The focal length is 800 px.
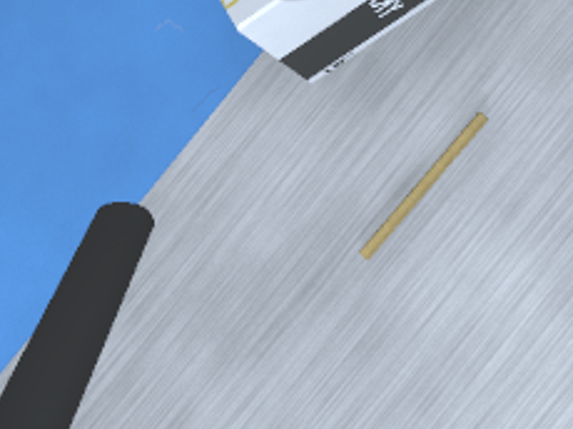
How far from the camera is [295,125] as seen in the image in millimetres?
225

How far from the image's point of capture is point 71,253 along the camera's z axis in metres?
0.25

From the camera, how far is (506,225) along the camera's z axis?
0.661 ft

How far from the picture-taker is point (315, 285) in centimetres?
21.9

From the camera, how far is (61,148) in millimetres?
251

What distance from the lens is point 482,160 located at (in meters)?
0.20

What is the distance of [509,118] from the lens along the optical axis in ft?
0.67

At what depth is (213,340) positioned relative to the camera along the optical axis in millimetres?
228
